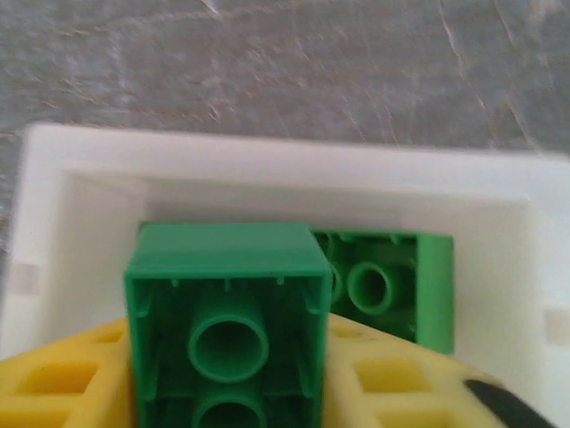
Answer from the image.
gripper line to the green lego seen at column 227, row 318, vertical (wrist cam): 24 mm up
